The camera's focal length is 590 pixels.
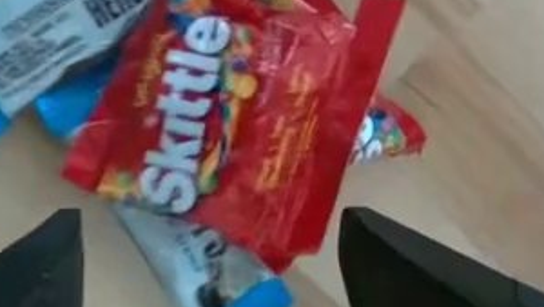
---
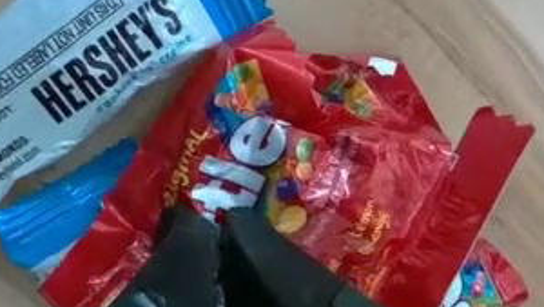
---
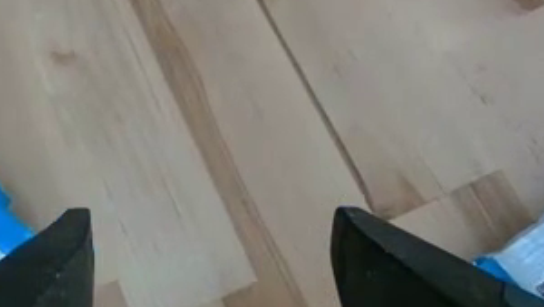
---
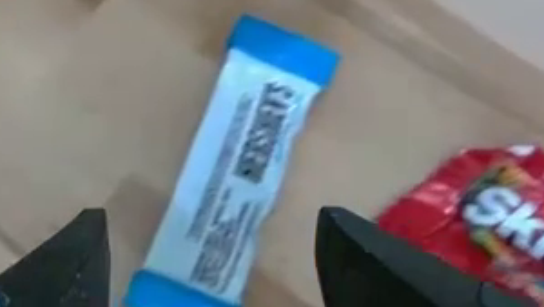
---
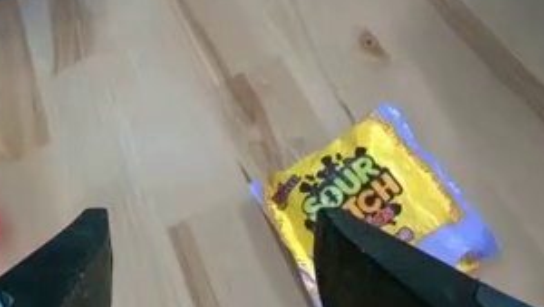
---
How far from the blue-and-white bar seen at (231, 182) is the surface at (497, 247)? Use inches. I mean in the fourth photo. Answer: The 3D distance between the surface at (497, 247) and the blue-and-white bar seen at (231, 182) comes to 3.0 in.
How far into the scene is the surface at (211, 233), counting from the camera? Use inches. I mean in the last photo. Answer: The surface at (211, 233) sits 10.5 in from the camera.
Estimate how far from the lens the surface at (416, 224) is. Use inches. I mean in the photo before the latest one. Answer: The surface at (416, 224) appears at a camera distance of 7.2 in.
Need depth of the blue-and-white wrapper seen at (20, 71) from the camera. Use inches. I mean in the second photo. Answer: The distance from the camera to the blue-and-white wrapper seen at (20, 71) is 4.0 in.
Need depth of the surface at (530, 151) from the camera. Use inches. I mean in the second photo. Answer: The range from the camera to the surface at (530, 151) is 6.1 in.
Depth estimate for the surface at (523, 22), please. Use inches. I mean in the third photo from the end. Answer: The camera sees the surface at (523, 22) at a depth of 8.6 in.
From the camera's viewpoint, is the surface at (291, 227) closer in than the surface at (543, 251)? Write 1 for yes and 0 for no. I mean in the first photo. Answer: 1
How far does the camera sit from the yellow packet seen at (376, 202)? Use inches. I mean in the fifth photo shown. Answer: Relative to the camera, the yellow packet seen at (376, 202) sits at a depth of 9.5 in.
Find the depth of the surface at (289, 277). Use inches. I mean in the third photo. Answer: In camera coordinates, the surface at (289, 277) has a depth of 7.8 in.
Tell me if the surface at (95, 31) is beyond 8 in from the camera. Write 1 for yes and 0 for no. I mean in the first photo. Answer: 0
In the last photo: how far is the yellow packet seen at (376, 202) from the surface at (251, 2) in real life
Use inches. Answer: distance from the surface at (251, 2) to the yellow packet seen at (376, 202) is roughly 5.8 in
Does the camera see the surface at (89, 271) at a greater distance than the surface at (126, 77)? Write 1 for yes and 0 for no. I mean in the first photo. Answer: 1
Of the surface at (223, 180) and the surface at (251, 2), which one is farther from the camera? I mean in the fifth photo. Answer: Of the surface at (251, 2) and the surface at (223, 180), the camera is farther from the surface at (251, 2).
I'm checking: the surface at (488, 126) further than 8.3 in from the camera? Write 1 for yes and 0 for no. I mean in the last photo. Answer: 1
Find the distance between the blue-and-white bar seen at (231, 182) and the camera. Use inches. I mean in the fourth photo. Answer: Along the camera's viewing axis, the blue-and-white bar seen at (231, 182) is 6.7 in out.
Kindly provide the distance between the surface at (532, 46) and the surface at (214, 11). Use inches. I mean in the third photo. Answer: Taking depth into account, the surface at (532, 46) and the surface at (214, 11) are 4.4 in apart.
